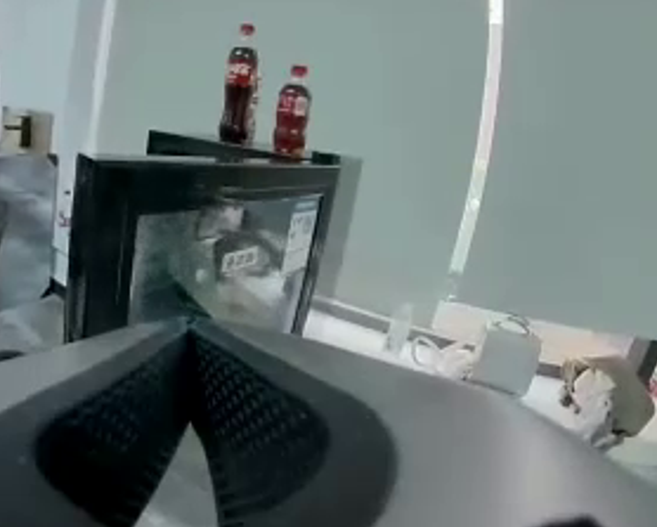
(1) I want to know how far the spot at pixel (100,90) is from the camera. Answer in cm.
Solution: 142 cm
(2) Checking: how far is the spot at pixel (438,60) from the spot at pixel (372,159) in cm?
Solution: 40 cm
(3) Give me the depth of the spot at pixel (60,38). Answer in cm.
Solution: 117 cm
(4) Please tell me the depth of the spot at pixel (218,112) as seen from the camera. Answer in cm.
Solution: 133 cm
(5) Checking: how far is the spot at pixel (303,17) from the spot at pixel (287,76) in cm?
Solution: 24 cm
(6) Does the gap between the lens and the spot at pixel (303,17) exceed 200 cm?
Solution: No
(7) From the spot at pixel (218,112), how far is the spot at pixel (60,38) in cm?
Solution: 97 cm
